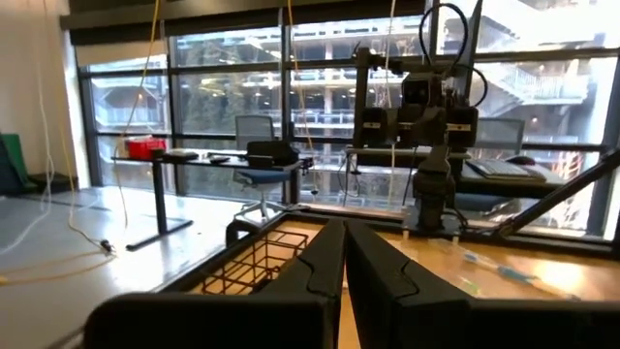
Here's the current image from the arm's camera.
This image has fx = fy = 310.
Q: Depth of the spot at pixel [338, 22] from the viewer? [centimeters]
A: It's about 326.9 cm away.
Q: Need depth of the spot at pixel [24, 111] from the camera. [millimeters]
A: I'd say 3826 mm.
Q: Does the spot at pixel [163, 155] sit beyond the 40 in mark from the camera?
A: yes
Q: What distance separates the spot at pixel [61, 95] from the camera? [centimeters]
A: Somewhere near 408.0 cm.
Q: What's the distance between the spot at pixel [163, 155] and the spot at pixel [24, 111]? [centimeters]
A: About 287.3 cm, straight-line.
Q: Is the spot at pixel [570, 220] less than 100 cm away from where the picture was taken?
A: no
